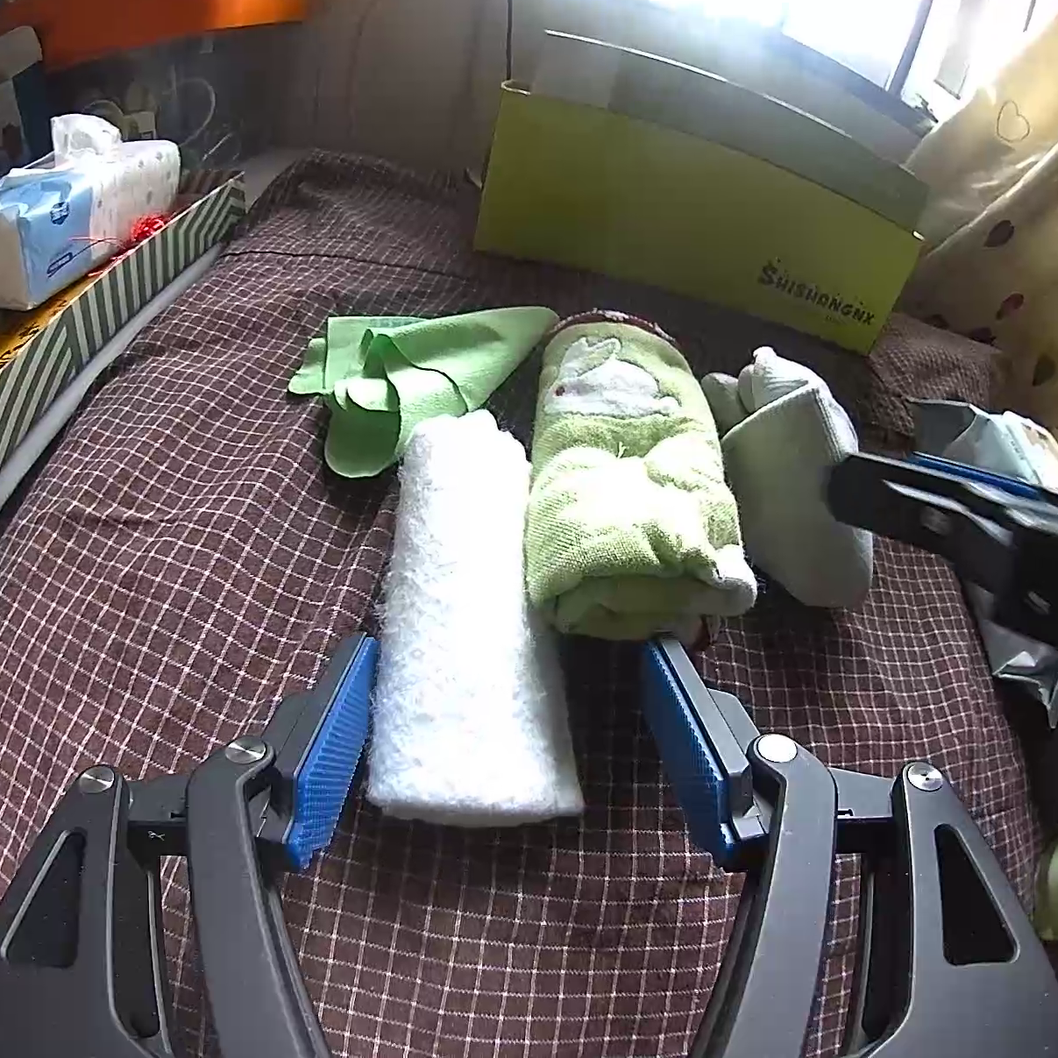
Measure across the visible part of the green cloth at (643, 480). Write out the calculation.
True size: about 5.2 cm
Edges: (532, 480), (724, 480)
Size in pixels = 724 - 532 = 192 px
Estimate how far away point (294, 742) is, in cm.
7.8
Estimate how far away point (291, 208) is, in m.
0.285
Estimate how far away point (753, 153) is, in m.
0.217
